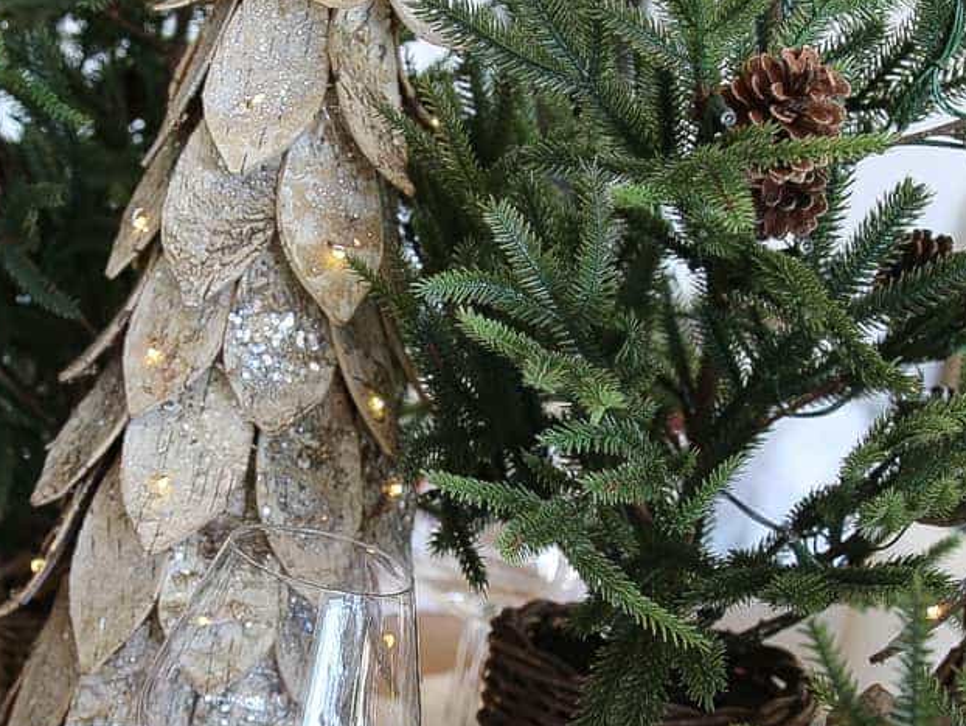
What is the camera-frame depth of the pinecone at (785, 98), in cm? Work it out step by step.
Edge pixels: (720, 91), (850, 91)
Actual size across the view ≈ 4.8 cm
Size in the image = 850 - 720 = 130 px
Focal length ≈ 1750 px
Distance = focal length × actual size / size in the image = 1750 × 4.8 / 130 = 64.6 cm
